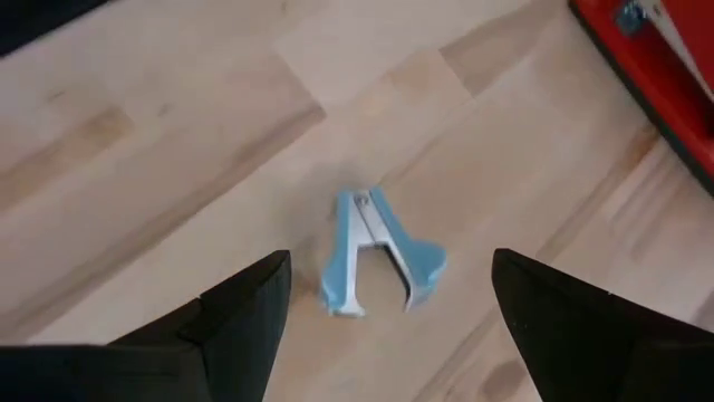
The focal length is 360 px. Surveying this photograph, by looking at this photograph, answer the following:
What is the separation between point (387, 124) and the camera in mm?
180

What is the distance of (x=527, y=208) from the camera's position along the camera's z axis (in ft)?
0.64

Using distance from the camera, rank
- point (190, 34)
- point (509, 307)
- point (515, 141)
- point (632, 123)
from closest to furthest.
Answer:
point (509, 307) → point (190, 34) → point (515, 141) → point (632, 123)

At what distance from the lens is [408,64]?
0.19m

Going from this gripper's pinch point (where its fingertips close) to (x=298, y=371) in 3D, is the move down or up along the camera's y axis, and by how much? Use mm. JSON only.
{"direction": "down", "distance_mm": 54}

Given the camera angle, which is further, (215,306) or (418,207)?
(418,207)

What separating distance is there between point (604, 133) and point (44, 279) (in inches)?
11.17

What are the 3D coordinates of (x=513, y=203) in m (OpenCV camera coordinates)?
(0.080, 0.001, 0.192)

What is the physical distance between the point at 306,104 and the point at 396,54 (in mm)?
55

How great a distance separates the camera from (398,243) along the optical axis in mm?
154

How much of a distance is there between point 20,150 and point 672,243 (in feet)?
1.09

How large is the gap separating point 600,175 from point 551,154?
0.04 m

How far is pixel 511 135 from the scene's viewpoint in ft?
0.65

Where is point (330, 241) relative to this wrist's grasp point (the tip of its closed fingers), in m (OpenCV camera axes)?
(-0.025, 0.000, 0.057)

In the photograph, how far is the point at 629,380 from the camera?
60mm

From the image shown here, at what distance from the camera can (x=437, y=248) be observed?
0.505 ft

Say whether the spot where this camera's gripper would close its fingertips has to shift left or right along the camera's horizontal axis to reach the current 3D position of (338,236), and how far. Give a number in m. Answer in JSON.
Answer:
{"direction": "left", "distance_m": 0.020}

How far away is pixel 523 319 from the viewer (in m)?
0.09

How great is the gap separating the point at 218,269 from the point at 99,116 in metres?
0.08

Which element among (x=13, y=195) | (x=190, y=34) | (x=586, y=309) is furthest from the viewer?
(x=190, y=34)

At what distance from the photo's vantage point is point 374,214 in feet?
0.52

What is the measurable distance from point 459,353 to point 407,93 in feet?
0.43

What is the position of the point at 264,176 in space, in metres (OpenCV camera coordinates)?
(-0.043, -0.011, 0.162)

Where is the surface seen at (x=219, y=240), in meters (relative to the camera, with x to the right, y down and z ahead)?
(-0.061, 0.017, 0.154)

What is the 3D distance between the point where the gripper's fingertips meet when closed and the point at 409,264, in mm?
43

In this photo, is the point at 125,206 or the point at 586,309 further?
the point at 125,206
